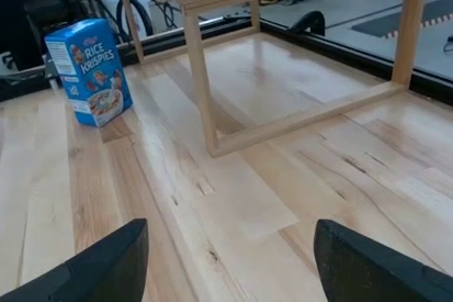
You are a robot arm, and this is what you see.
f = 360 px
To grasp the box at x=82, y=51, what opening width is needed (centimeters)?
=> 8.3 cm
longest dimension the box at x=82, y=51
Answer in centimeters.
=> 12.8 cm
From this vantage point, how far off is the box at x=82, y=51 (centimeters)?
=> 43.9 cm
